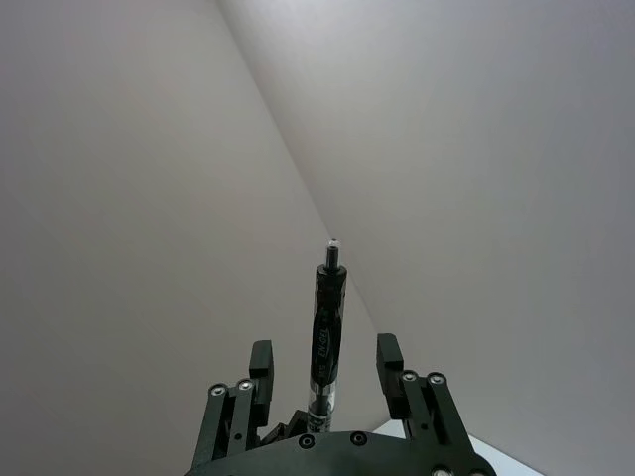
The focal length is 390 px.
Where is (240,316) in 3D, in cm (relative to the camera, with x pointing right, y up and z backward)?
(-15.1, -15.7, -78.0)

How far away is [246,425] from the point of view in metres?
0.116

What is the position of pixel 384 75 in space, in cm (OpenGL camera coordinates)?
(8.0, 19.1, -45.6)

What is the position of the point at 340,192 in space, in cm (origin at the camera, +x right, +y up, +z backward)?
(4.5, 8.4, -72.0)

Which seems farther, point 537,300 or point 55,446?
point 55,446

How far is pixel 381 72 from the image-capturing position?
18.04 inches

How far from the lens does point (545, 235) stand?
0.355 meters

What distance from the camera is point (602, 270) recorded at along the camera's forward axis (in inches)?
12.46

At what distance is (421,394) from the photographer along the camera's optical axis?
5.07 inches

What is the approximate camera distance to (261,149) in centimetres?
80.7

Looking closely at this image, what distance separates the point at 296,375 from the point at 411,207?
1.551ft

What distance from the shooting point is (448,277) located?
1.732 feet

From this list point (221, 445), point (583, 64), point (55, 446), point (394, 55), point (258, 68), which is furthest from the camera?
point (258, 68)

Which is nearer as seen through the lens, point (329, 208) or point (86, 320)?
point (86, 320)

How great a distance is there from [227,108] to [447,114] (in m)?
0.515

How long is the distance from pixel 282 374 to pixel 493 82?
674 millimetres

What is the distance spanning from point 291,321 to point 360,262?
19.3cm

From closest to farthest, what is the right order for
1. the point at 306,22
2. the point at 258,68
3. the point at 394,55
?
the point at 394,55, the point at 306,22, the point at 258,68

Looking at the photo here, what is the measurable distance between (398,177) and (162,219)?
0.446 metres

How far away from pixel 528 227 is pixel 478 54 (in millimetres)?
164

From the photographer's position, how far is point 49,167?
2.156 ft

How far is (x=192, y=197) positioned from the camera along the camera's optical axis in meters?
0.748

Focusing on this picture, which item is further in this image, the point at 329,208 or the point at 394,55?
the point at 329,208
